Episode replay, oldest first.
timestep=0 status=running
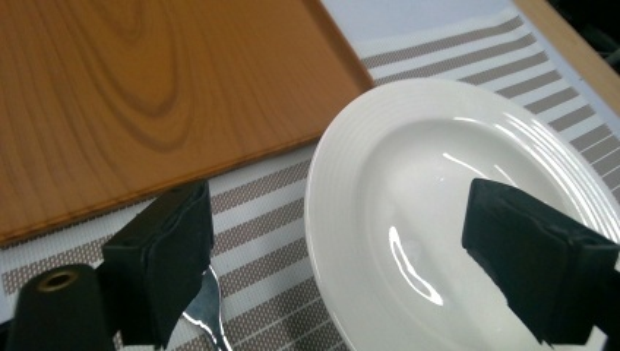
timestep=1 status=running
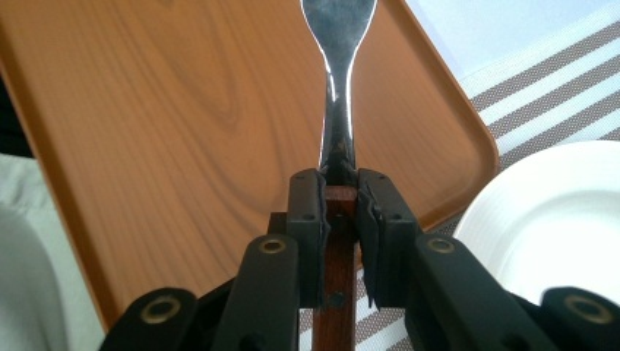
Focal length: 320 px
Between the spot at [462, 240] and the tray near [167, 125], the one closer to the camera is the spot at [462, 240].
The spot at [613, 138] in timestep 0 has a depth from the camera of 28.5 cm.
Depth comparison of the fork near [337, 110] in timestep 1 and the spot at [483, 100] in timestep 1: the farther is the spot at [483, 100] in timestep 1.
